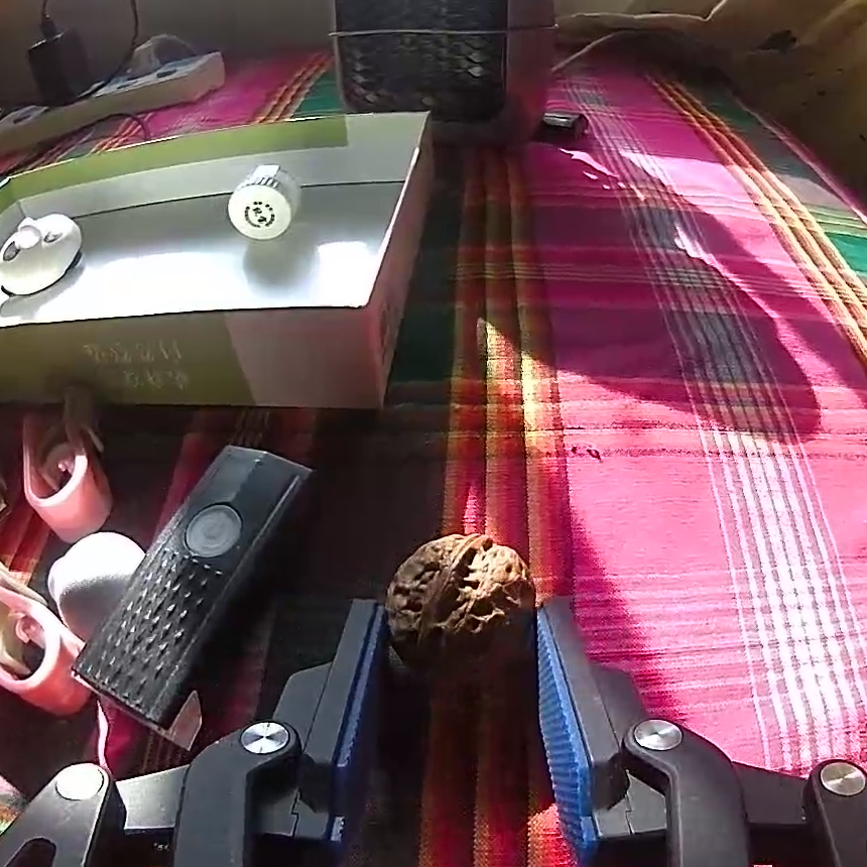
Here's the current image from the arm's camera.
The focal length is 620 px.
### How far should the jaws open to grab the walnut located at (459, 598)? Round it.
3 centimeters

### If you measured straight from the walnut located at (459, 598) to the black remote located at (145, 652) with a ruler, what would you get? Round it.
6 centimeters

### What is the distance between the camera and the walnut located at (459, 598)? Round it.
11 centimeters

